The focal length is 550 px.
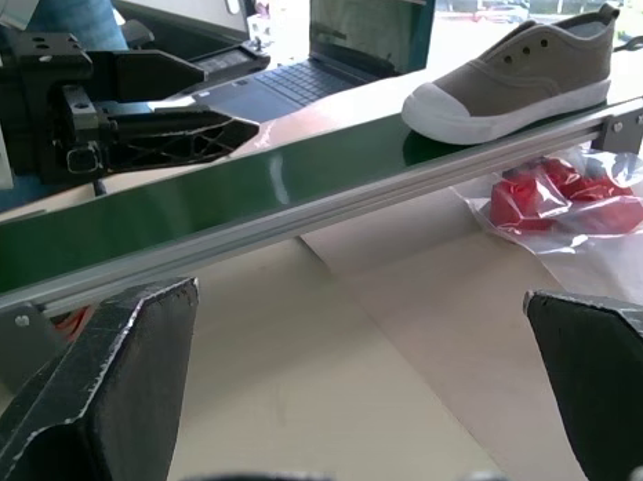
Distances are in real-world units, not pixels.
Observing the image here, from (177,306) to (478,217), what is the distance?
14.06 inches

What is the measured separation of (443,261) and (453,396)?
4.63 inches

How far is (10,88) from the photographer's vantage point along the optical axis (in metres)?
0.257

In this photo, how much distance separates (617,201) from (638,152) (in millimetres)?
93

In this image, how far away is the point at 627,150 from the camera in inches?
16.68

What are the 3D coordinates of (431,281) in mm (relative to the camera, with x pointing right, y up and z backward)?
(75, -28, -371)

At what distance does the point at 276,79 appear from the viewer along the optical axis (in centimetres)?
92.8

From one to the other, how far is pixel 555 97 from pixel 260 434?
298 mm

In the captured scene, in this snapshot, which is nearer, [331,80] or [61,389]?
[61,389]

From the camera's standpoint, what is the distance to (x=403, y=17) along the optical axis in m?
0.778

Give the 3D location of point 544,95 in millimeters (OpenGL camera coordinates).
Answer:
(153, 99, -381)

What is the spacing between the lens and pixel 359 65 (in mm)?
884

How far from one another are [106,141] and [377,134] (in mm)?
196

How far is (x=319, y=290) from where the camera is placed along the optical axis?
37.6cm

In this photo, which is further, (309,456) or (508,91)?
(508,91)

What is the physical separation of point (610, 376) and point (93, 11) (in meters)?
0.801

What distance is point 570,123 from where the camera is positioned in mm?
398

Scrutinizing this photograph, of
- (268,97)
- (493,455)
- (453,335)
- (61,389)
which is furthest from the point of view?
(268,97)

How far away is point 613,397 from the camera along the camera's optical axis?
0.074 meters

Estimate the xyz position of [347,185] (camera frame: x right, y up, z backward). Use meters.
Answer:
(0.017, 0.035, -0.356)

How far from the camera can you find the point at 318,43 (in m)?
0.976

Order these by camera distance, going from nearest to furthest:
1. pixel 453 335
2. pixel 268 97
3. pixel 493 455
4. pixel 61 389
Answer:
pixel 61 389 → pixel 493 455 → pixel 453 335 → pixel 268 97

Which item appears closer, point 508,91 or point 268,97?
point 508,91
